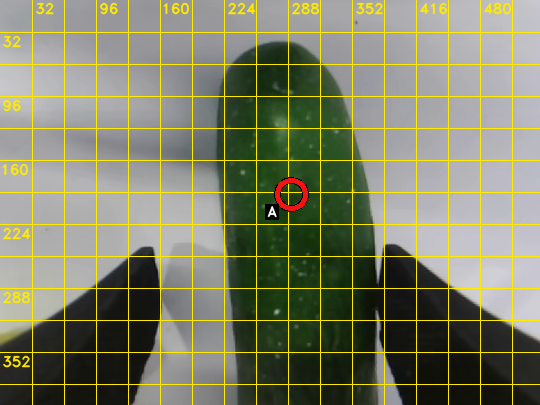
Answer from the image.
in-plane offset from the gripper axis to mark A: right 0.6 cm, then up 3.1 cm
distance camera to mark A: 9.8 cm
